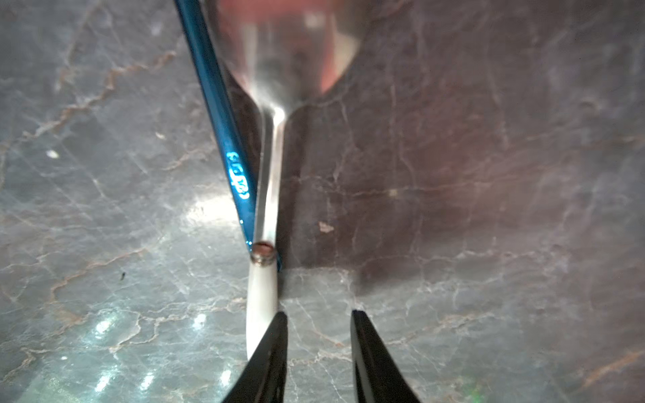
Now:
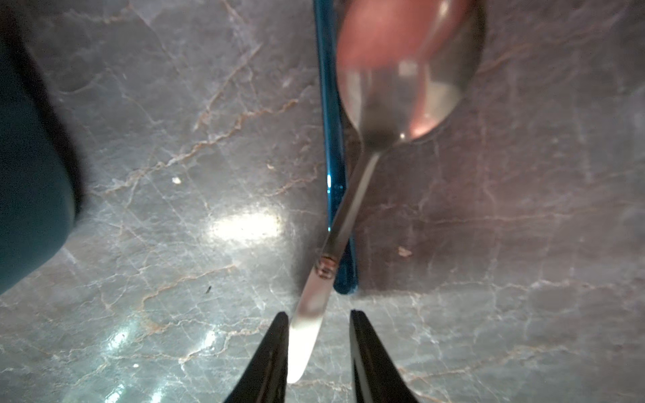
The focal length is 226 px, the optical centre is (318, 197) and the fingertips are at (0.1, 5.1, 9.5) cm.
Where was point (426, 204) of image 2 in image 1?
[341, 174]
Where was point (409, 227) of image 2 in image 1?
[326, 201]
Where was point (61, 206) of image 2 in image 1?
out of view
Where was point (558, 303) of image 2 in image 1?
[483, 273]
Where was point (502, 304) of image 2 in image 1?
[430, 276]
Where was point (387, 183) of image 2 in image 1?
[296, 153]
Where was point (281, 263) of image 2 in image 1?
[196, 244]
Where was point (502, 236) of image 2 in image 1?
[424, 207]
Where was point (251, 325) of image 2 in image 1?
[178, 310]
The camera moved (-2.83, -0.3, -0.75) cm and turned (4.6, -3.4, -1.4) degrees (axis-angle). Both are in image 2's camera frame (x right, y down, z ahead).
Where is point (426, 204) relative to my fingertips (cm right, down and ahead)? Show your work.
Match in image 1: (341, 174)
Lens distortion: small
Corrected for the turn = (341, 174) rotated by (-4.6, 3.4, 1.4) degrees = (355, 193)
Shift in x = 355 - 426 = -71 px
Pixels from centre = 355 - 318 = 37 px
Depth = (focal length * move right - pixels from centre * move ahead) / shift = (226 * (-2.83) - 37 * (-0.75)) / (-71) = (-639.58 - (-27.75)) / (-71) = -611.83 / (-71) = 8.6 cm
Right of the camera = (x - centre x) * depth / focal length = (426 - 318) * 8.6 / 226 = 4.1 cm
Down from the camera = (y - centre y) * depth / focal length = (204 - 197) * 8.6 / 226 = 0.3 cm
From the fingertips = (right, down, depth) - fingertips = (4.1, 0.3, 8.6) - (0.1, 5.1, 9.5) = (4.0, -4.8, -0.9) cm
Between the fingers? no
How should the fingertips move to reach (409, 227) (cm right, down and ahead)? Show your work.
Match in image 1: (326, 201)
Lens distortion: small
Corrected for the turn = (326, 201) rotated by (-4.6, 3.4, 1.4) degrees = (339, 220)
Shift in x = 339 - 409 = -70 px
Pixels from centre = 339 - 318 = 21 px
Depth = (focal length * move right - pixels from centre * move ahead) / shift = (226 * (-2.83) - 21 * (-0.75)) / (-70) = (-639.58 - (-15.75)) / (-70) = -623.83 / (-70) = 8.9 cm
Right of the camera = (x - centre x) * depth / focal length = (409 - 318) * 8.9 / 226 = 3.6 cm
Down from the camera = (y - centre y) * depth / focal length = (227 - 197) * 8.9 / 226 = 1.2 cm
From the fingertips = (right, down, depth) - fingertips = (3.6, 1.2, 8.9) - (0.1, 5.1, 9.5) = (3.5, -3.9, -0.6) cm
Between the fingers? no
